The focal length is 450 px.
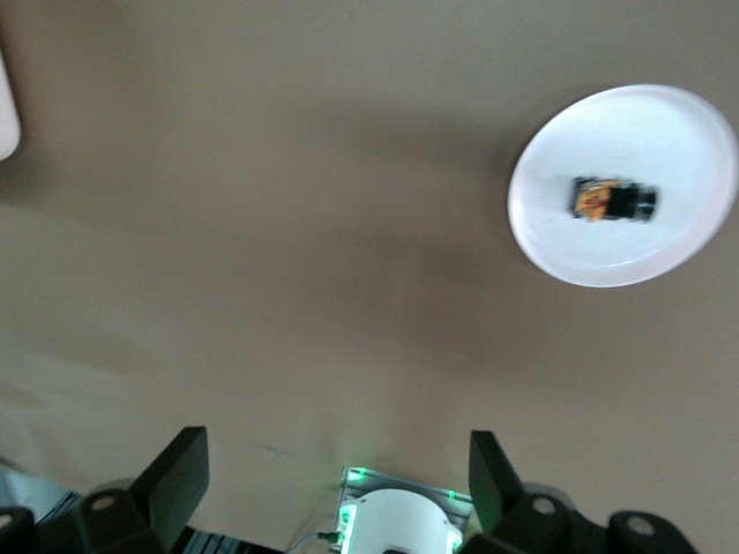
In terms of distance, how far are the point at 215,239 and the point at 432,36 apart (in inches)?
12.38

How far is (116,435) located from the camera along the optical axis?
71.3 centimetres

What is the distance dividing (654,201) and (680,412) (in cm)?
27.6

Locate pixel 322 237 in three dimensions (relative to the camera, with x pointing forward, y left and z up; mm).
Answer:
(490, 54, 46)

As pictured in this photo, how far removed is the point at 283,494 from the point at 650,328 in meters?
0.572

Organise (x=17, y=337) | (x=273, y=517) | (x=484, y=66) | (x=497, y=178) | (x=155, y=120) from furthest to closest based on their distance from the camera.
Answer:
(x=273, y=517) > (x=17, y=337) > (x=155, y=120) > (x=497, y=178) > (x=484, y=66)

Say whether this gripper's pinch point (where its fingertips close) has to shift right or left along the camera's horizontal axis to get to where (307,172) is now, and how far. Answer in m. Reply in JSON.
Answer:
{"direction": "left", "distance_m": 0.056}

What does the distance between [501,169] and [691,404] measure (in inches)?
13.88

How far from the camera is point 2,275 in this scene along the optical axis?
0.600 m

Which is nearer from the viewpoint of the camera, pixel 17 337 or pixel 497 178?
pixel 497 178

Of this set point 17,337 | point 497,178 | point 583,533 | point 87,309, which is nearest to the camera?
point 583,533

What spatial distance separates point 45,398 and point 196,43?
612mm

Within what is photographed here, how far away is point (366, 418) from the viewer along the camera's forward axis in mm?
599

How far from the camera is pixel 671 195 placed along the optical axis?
407 millimetres

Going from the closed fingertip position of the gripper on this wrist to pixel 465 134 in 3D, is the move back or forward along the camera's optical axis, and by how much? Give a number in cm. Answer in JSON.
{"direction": "forward", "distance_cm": 25.4}

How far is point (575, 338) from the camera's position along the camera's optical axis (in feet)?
1.614

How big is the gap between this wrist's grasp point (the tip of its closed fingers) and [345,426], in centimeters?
47.1

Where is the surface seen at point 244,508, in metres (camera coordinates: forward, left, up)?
(0.738, 0.213, -0.382)

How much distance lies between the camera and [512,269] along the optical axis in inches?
18.49

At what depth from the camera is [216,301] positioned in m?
0.556

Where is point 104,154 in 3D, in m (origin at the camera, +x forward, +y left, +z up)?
(0.492, 0.297, 0.139)

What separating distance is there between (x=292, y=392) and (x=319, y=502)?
21.9 centimetres

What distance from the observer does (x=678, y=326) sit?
0.465 m

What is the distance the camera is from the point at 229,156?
468 mm

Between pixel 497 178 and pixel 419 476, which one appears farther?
pixel 419 476

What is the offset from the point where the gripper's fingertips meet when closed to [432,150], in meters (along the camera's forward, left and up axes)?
(0.266, -0.069, 0.183)

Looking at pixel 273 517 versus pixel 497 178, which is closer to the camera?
pixel 497 178
